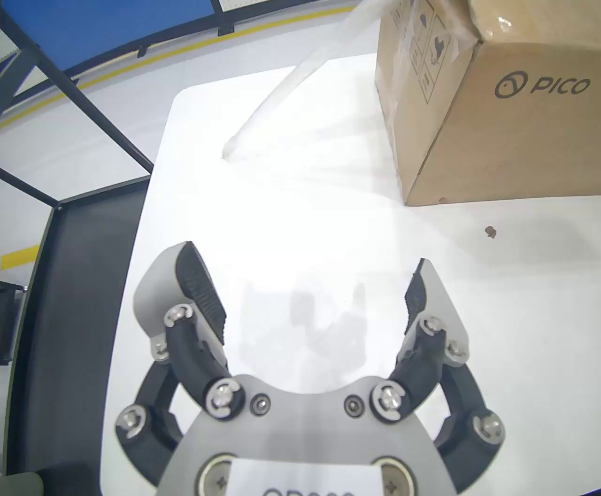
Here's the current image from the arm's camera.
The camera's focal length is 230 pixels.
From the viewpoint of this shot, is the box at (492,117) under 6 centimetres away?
Nope.
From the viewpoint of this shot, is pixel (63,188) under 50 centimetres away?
Nope.
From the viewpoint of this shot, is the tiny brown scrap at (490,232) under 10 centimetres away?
Nope.
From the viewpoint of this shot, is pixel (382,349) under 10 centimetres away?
Nope.
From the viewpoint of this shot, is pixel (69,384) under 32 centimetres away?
Nope.
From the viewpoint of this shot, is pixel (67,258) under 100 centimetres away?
Yep.
